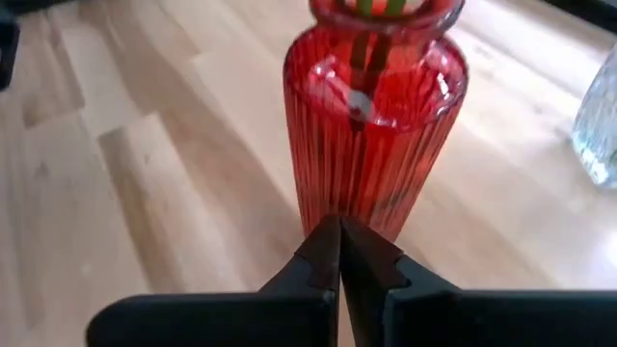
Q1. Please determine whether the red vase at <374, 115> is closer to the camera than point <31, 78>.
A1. Yes

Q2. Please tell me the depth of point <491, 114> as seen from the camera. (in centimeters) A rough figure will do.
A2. About 23 centimeters

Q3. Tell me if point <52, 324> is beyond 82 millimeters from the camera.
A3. Yes

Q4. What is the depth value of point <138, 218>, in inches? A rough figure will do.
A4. About 7 inches

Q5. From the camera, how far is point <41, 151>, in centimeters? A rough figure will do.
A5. About 22 centimeters

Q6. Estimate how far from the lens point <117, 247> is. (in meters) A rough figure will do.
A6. About 0.18 meters

